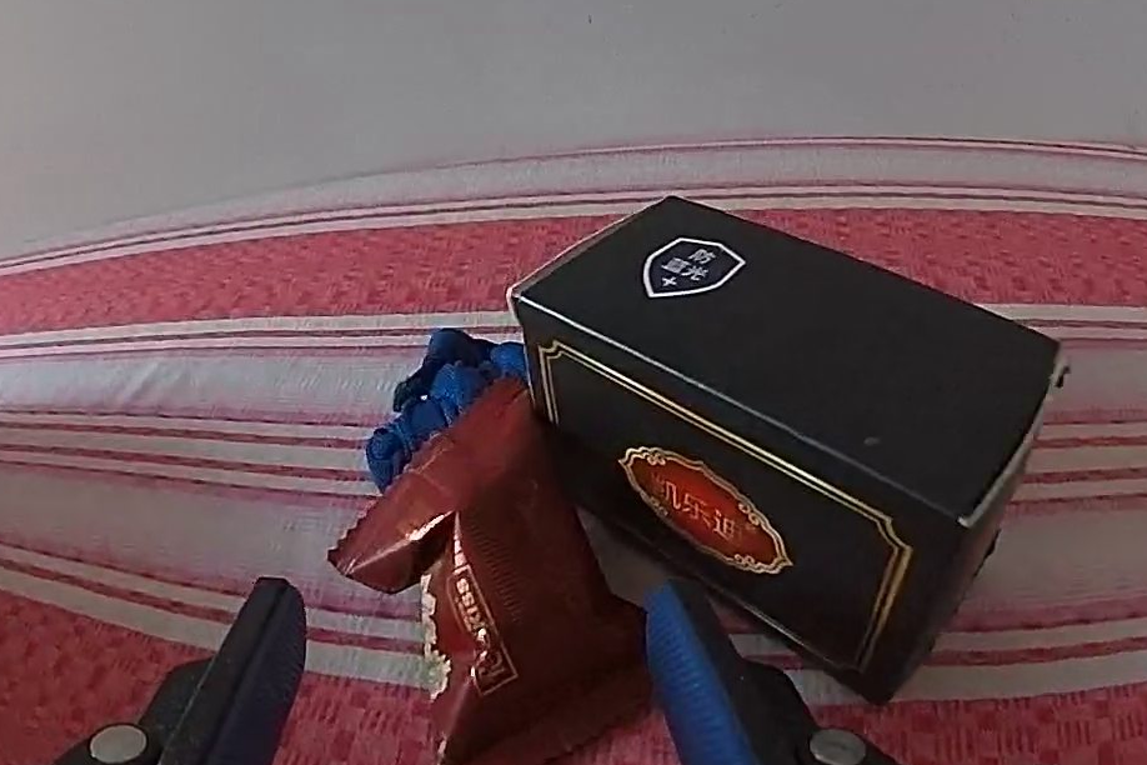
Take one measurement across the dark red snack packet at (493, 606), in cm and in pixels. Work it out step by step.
Physical span ≈ 5.8 cm
Opposite edges: (415, 457), (568, 750)
Span in the image = √((568 − 415)² + (750 − 457)²) = 331 px
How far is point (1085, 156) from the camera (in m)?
0.207
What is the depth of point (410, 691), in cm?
13.2
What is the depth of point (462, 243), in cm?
23.8
